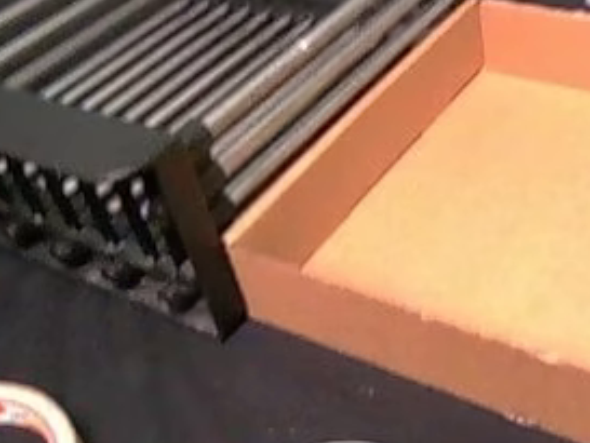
Question: Is the separation between the point at <377, 104> and the camera under 200 mm?
A) Yes
B) No
Answer: B

Question: How far are the point at <524, 403> and the point at <374, 197> from each other?
A) 197 mm
B) 140 mm
Answer: B

Question: I'm checking: the point at <223, 396> further than 400 mm from the camera?
A) Yes
B) No
Answer: B

Question: How much distance separates the camera from the point at <173, 50>?
A) 1321 mm
B) 504 mm
C) 816 mm
D) 311 mm
Answer: B

